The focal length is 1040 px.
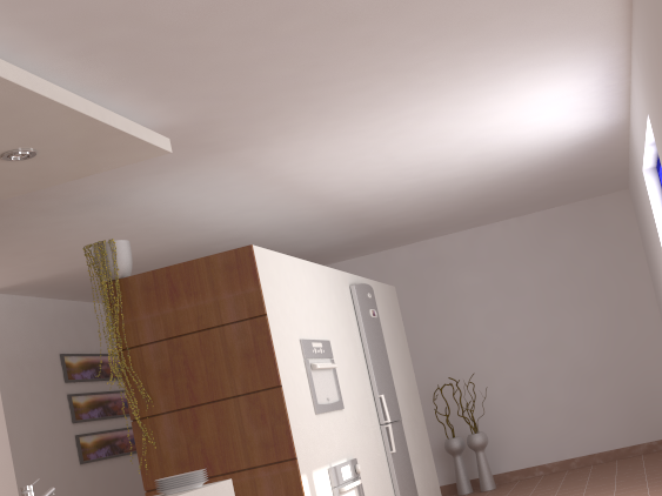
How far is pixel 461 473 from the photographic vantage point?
974 centimetres

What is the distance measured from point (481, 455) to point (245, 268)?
15.1 ft

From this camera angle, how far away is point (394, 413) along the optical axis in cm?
781

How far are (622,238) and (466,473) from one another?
2705 millimetres

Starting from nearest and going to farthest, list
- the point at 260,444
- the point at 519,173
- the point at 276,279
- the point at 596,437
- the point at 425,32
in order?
the point at 425,32 → the point at 260,444 → the point at 276,279 → the point at 519,173 → the point at 596,437

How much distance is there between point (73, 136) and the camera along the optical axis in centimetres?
454

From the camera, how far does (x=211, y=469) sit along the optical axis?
577 centimetres

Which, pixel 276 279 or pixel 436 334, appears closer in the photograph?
pixel 276 279

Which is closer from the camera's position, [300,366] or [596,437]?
[300,366]

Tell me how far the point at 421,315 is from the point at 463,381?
78cm

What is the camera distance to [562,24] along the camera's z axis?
477 centimetres

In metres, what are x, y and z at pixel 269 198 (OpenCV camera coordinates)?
(-0.41, -0.33, 7.08)

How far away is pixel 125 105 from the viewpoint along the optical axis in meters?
4.69

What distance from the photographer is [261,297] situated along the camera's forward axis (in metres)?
5.79

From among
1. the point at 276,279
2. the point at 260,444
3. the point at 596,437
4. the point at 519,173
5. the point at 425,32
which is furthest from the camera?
the point at 596,437

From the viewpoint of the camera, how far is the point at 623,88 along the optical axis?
6.14 metres

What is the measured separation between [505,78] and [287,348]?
1.94 meters

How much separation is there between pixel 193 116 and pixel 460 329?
568 centimetres

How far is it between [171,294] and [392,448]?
2.43 m

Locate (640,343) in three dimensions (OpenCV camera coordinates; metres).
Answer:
(2.94, 0.91, 9.70)

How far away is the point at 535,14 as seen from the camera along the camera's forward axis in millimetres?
4580

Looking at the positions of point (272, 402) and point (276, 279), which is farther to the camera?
point (276, 279)

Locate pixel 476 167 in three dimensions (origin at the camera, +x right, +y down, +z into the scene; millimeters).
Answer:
(1051, -580, 7478)
